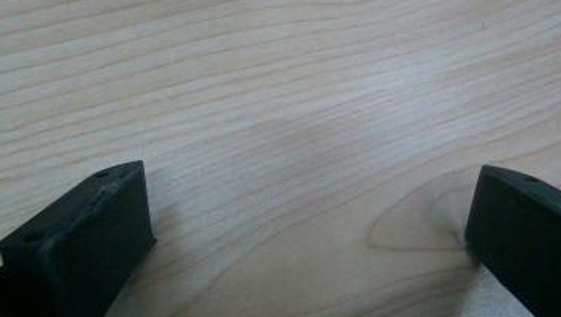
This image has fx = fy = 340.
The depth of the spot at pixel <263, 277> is 9 cm.
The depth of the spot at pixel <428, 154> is 11 cm.
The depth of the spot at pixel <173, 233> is 10 cm.
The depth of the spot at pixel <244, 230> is 10 cm.
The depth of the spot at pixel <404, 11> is 14 cm.
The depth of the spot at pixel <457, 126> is 11 cm.
